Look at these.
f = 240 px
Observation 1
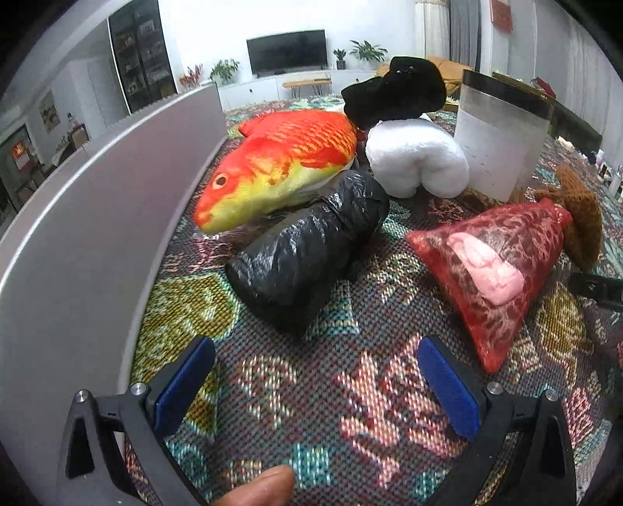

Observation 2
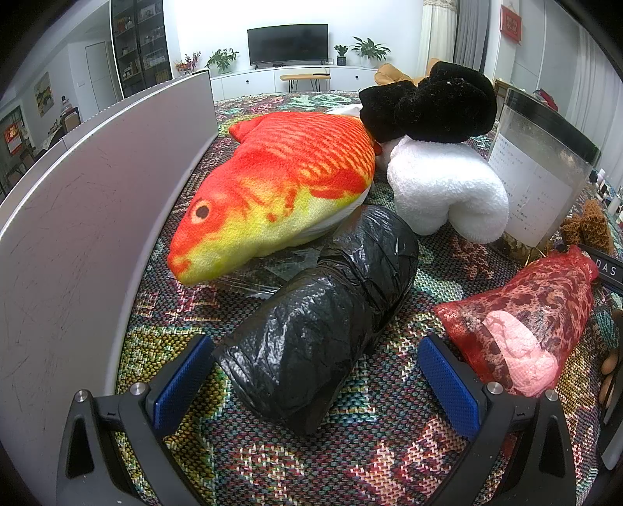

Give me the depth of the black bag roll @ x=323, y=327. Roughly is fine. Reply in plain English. It's about 78 mm away.
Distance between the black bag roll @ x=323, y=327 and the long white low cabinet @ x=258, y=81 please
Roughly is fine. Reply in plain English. They're about 2906 mm apart.
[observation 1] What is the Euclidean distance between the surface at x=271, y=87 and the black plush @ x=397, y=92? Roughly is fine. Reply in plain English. That's roughly 2796 mm.
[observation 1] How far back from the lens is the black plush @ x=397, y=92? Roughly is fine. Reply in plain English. 152 mm from the camera.
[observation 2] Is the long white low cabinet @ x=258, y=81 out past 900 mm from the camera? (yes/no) Yes.
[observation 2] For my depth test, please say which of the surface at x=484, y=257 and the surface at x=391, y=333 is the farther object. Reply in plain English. It would be the surface at x=484, y=257.
